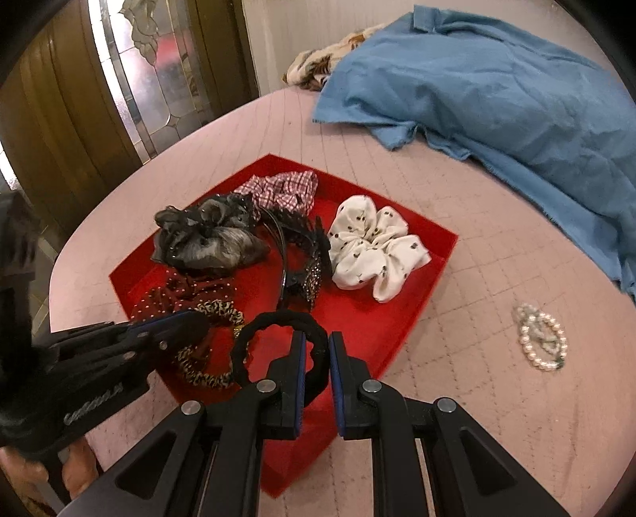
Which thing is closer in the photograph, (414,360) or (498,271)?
(414,360)

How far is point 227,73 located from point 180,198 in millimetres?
827

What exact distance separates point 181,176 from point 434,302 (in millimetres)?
406

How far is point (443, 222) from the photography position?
0.243 m

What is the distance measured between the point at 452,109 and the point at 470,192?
16.3 centimetres

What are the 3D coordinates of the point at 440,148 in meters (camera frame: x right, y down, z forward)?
(0.220, -0.221, 0.343)

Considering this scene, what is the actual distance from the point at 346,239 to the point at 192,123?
0.930 m

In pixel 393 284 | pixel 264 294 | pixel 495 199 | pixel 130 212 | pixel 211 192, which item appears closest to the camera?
pixel 393 284

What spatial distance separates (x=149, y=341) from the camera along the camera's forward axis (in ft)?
0.353

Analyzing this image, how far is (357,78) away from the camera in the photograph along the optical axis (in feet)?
1.196

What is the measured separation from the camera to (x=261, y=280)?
206 millimetres

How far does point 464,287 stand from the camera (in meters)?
0.196

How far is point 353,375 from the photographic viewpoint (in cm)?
8.6

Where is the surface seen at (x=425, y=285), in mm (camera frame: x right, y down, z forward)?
(96, 9, 195)

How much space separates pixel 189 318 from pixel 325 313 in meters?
0.100

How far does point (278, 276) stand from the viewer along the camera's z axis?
20.7cm

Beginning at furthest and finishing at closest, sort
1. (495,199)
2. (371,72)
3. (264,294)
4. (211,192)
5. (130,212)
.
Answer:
1. (371,72)
2. (130,212)
3. (495,199)
4. (211,192)
5. (264,294)

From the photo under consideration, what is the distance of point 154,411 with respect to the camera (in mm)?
142

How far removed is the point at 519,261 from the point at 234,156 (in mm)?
438

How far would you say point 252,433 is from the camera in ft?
0.183

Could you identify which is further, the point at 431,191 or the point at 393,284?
the point at 431,191

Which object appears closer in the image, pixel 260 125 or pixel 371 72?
pixel 371 72

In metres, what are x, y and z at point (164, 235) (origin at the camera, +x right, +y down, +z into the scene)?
(-0.122, -0.032, 0.172)
